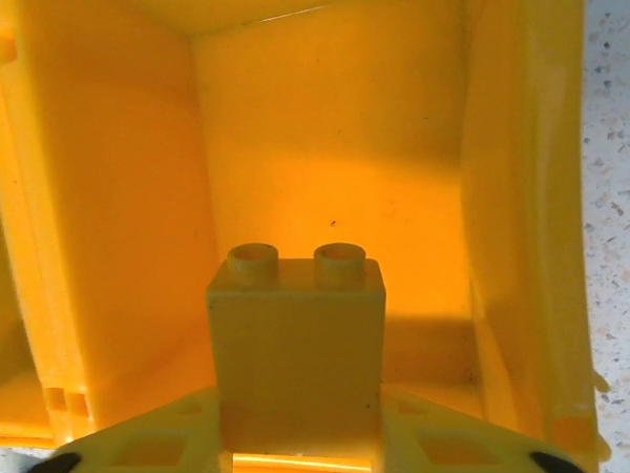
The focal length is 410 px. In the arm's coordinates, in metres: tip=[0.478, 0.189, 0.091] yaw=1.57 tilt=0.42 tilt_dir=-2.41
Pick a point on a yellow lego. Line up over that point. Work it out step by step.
Yellow lego: at (296, 336)
Spot straight below the gripper: (301, 409)
Gap right in the image: about 0.003 m
Gap up in the image: about 0.022 m
Image right, in the arm's axes = (cos(yaw), sin(yaw)) = (cos(1.57), sin(1.57)) = (0.001, 1.000)
Image up, in the arm's axes = (-sin(yaw), cos(yaw)) = (-1.000, 0.001)
Move = gap right * image right + gap up * image up = 0.003 * (0.001, 1.000) + 0.022 * (-1.000, 0.001) = (-0.022, 0.003) m
Target = tip + move = (0.478, 0.189) + (-0.022, 0.003) = (0.456, 0.192) m
Length of the move = sqrt((-0.022)^2 + 0.003^2) = 0.022 m
Lined up to begin with (within 0.02 m)? 0.022 >= 0.02, so no
